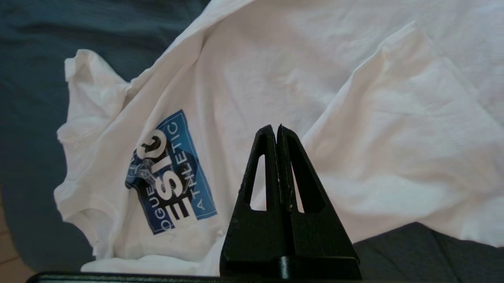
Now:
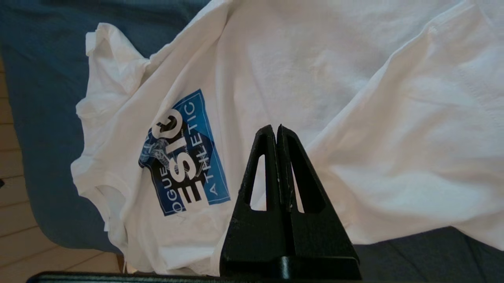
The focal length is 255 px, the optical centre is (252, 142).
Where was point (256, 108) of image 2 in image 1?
[236, 125]
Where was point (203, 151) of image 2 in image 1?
[188, 168]
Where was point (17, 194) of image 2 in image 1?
out of view
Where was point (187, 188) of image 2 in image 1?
[175, 205]
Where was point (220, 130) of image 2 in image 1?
[203, 148]
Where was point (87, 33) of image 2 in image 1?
[66, 60]
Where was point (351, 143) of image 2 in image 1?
[325, 152]
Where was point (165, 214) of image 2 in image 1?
[154, 232]
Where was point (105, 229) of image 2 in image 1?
[94, 254]
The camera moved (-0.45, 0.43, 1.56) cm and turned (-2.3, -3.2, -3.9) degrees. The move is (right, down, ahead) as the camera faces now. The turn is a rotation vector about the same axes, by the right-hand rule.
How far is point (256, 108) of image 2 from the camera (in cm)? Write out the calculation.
Match in image 1: (236, 125)
Lens distortion: small
With the camera's turn undone = (236, 125) rotated by (2.3, 3.2, 3.9) degrees = (252, 114)
Disparity in y = 114 - 108 = 6 px, too small to triangulate
Depth by eye ≈ 25.8 cm
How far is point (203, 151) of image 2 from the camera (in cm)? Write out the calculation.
Match in image 1: (188, 168)
Lens distortion: small
With the camera's turn undone = (188, 168) rotated by (2.3, 3.2, 3.9) degrees = (202, 154)
Disparity in y = 154 - 151 = 3 px, too small to triangulate
Depth by eye ≈ 31.2 cm
